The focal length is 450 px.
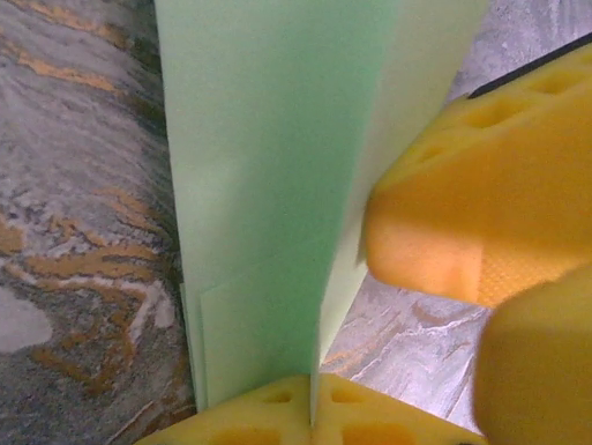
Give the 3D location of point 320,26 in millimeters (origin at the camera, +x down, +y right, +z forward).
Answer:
(-34, 4, 78)

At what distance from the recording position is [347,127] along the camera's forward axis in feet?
0.274

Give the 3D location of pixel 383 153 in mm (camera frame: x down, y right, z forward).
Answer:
(-12, 16, 82)

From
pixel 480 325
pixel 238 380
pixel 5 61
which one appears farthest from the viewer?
pixel 480 325

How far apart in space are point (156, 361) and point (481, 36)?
12.7 cm

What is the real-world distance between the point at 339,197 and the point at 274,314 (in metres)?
0.025

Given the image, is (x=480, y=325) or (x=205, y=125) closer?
(x=205, y=125)

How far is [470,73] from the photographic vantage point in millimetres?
132

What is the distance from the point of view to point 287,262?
83mm

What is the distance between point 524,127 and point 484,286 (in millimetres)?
24

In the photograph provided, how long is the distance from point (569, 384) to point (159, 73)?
6.3 centimetres

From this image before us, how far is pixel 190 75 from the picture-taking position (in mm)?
67

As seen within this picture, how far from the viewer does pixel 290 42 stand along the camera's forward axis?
0.246 feet

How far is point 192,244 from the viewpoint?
7.2 cm

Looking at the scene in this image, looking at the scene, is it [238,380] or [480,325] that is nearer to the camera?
[238,380]

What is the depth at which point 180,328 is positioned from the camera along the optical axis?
0.243ft

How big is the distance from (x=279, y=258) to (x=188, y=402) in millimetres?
29

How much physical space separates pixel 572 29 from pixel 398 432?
19.7 cm

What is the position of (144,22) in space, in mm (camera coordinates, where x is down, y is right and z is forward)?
(-28, -21, 64)

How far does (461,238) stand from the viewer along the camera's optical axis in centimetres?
6.7

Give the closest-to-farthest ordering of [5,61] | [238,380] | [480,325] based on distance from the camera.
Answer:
[5,61] < [238,380] < [480,325]

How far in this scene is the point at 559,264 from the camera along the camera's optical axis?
0.063 metres

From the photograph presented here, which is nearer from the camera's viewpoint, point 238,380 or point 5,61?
point 5,61
